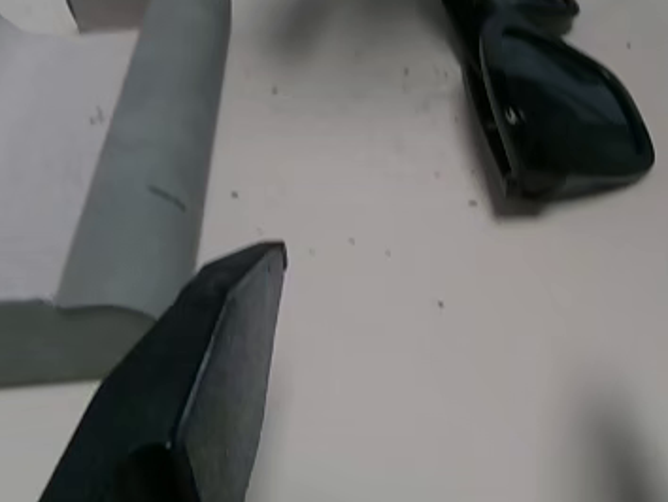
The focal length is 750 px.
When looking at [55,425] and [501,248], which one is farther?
[501,248]

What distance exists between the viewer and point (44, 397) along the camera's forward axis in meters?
0.174

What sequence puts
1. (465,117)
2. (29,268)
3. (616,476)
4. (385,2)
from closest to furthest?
(616,476) < (29,268) < (465,117) < (385,2)

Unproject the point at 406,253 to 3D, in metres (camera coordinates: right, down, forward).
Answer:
(0.019, 0.001, 0.194)

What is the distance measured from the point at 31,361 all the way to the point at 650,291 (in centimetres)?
14.5

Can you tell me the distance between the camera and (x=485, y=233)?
0.646 feet

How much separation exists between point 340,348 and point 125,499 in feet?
0.338

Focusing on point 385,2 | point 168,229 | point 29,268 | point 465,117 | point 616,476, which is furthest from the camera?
point 385,2

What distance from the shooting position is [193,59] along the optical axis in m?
0.222

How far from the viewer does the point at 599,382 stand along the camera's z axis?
163 mm

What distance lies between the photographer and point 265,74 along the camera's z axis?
0.255 meters

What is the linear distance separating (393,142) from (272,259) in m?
0.114

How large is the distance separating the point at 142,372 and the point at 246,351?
0.021 meters

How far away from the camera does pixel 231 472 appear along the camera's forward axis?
0.310 ft

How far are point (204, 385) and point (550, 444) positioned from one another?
94mm

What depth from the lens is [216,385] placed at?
90 millimetres

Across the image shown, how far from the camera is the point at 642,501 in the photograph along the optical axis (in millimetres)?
145

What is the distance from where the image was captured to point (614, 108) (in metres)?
0.213

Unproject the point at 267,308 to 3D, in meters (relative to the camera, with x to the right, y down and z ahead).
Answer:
(-0.010, 0.009, 0.117)

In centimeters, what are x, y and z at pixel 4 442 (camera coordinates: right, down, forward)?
(-6.9, 4.0, 16.7)

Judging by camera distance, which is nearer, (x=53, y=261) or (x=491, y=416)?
(x=491, y=416)

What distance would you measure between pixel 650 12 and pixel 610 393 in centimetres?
17.5

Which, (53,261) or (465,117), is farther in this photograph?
(465,117)
